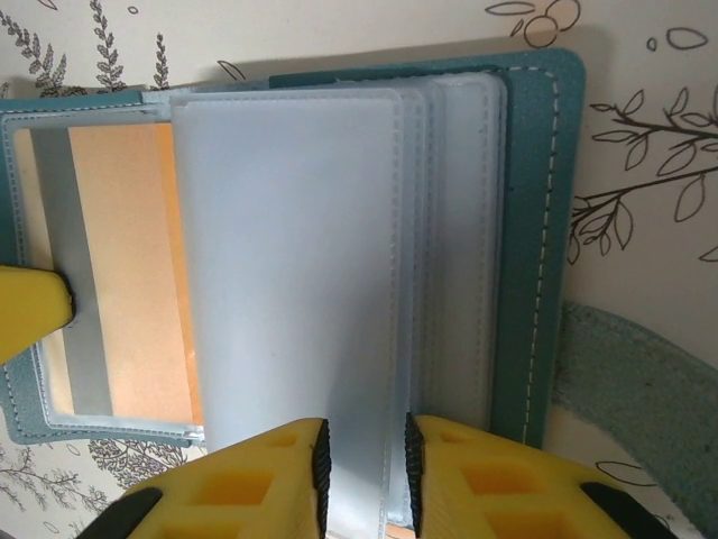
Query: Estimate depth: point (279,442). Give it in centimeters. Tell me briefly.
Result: In camera coordinates, point (279,442) has a depth of 7.8cm.
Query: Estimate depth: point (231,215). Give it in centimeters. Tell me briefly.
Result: In camera coordinates, point (231,215) has a depth of 9.2cm.
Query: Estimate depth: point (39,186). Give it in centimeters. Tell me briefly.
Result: In camera coordinates, point (39,186) has a depth of 12.1cm.
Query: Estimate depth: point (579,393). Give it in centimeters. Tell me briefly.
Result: In camera coordinates, point (579,393) has a depth of 8.3cm.
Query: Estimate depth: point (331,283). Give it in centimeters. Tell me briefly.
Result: In camera coordinates, point (331,283) has a depth of 8.7cm.
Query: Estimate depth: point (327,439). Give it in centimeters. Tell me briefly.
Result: In camera coordinates, point (327,439) has a depth of 8.7cm.
